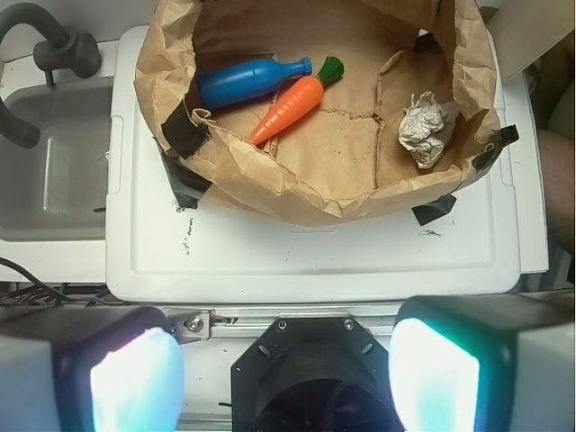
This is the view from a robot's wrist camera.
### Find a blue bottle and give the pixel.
[247, 83]

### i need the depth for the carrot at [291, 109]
Approximately 11in

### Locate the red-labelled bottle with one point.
Not found

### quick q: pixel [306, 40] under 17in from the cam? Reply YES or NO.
YES

